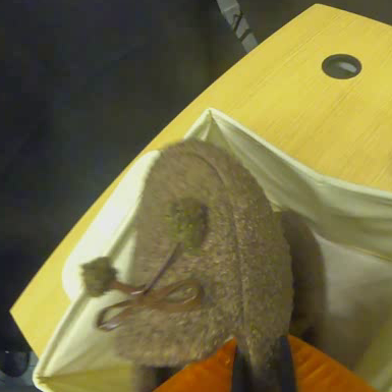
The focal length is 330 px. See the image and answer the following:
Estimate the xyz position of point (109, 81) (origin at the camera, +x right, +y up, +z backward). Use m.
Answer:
(-0.220, 0.317, -0.752)

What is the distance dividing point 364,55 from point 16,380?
1740mm

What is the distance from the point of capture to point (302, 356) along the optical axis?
0.367 ft

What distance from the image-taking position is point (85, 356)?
0.752 ft

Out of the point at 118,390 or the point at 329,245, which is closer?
the point at 118,390

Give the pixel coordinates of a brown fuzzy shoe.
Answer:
(209,270)

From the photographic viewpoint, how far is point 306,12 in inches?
20.01

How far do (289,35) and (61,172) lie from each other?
66.1 cm

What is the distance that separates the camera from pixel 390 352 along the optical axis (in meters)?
0.167

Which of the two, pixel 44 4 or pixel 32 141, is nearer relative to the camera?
pixel 44 4

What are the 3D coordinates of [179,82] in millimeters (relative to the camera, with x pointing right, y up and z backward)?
(-56, 360, -888)

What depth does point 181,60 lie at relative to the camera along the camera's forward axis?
83.5 centimetres

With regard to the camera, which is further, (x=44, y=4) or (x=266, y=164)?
(x=44, y=4)

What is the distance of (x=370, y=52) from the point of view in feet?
1.355

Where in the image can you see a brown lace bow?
(148,300)

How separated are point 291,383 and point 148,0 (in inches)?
32.23

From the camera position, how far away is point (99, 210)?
489 millimetres

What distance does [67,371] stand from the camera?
21.8 centimetres

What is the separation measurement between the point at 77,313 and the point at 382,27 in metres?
0.616
